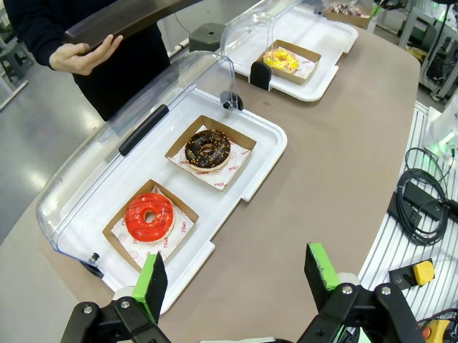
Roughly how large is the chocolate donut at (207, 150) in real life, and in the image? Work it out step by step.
Actual size ≈ 9.0 cm
Opposite edges: (185, 150), (230, 150)
Size in pixels = 230 - 185 = 45 px
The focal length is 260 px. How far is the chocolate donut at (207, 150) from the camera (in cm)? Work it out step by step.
Depth = focal length * actual size / size in pixels = 260 * 9.0 / 45 = 52.0 cm
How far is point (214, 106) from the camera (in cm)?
58.8
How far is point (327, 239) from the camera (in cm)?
45.2
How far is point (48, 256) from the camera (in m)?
0.460
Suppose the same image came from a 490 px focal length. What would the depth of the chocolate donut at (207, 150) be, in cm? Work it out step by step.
Depth = focal length * actual size / size in pixels = 490 * 9.0 / 45 = 98.0 cm
